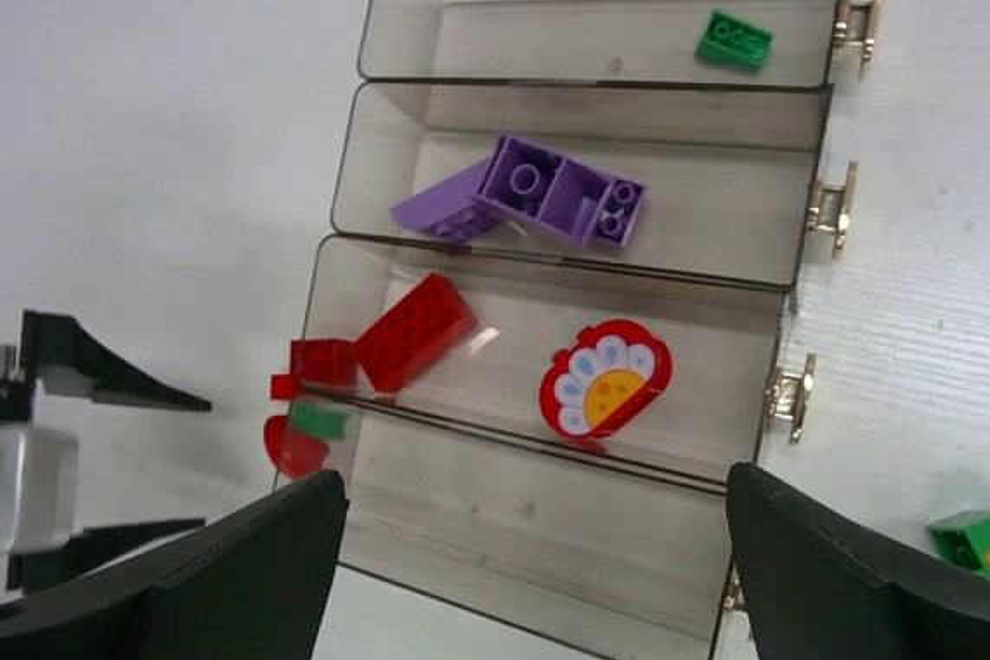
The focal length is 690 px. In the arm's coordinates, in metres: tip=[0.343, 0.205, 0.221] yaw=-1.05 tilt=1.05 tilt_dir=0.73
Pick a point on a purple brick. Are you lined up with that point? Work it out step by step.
Purple brick: at (444, 210)
Where the gripper would land if lowered straight down: (686, 485)
Error right in the picture ≈ -0.112 m
Error up in the picture ≈ 0.141 m
Picture right, in the arm's axes = (cos(yaw), sin(yaw)) = (cos(-1.05), sin(-1.05)) = (0.498, -0.867)
Picture up, in the arm's axes = (-sin(yaw), cos(yaw)) = (0.867, 0.498)
Move = error right × picture right + error up × picture up = -0.112 × (0.498, -0.867) + 0.141 × (0.867, 0.498) = (0.066, 0.167) m
Target = tip + move = (0.343, 0.205) + (0.066, 0.167) = (0.409, 0.372) m
Distance to move = √(0.066² + 0.167²) = 0.180 m
Lined up (within 0.02 m)? 0.180 ≥ 0.02, so no
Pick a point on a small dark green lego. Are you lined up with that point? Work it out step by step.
Small dark green lego: at (734, 42)
Where the gripper would land if lowered straight down: (686, 485)
Error right in the picture ≈ 0.035 m
Error up in the picture ≈ 0.209 m
Picture right, in the arm's axes = (cos(yaw), sin(yaw)) = (cos(-1.05), sin(-1.05)) = (0.498, -0.867)
Picture up, in the arm's axes = (-sin(yaw), cos(yaw)) = (0.867, 0.498)
Move = error right × picture right + error up × picture up = 0.035 × (0.498, -0.867) + 0.209 × (0.867, 0.498) = (0.199, 0.074) m
Target = tip + move = (0.343, 0.205) + (0.199, 0.074) = (0.542, 0.279) m
Distance to move = √(0.199² + 0.074²) = 0.212 m
Lined up (within 0.02 m)? 0.212 ≥ 0.02, so no
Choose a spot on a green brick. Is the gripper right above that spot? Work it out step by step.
Green brick: at (309, 418)
Where the gripper would land if lowered straight down: (686, 485)
Error right in the picture ≈ -0.208 m
Error up in the picture ≈ 0.040 m
Picture right, in the arm's axes = (cos(yaw), sin(yaw)) = (cos(-1.05), sin(-1.05)) = (0.498, -0.867)
Picture up, in the arm's axes = (-sin(yaw), cos(yaw)) = (0.867, 0.498)
Move = error right × picture right + error up × picture up = -0.208 × (0.498, -0.867) + 0.040 × (0.867, 0.498) = (-0.069, 0.200) m
Target = tip + move = (0.343, 0.205) + (-0.069, 0.200) = (0.274, 0.405) m
Distance to move = √((-0.069)² + 0.200²) = 0.212 m
Lined up (within 0.02 m)? 0.212 ≥ 0.02, so no
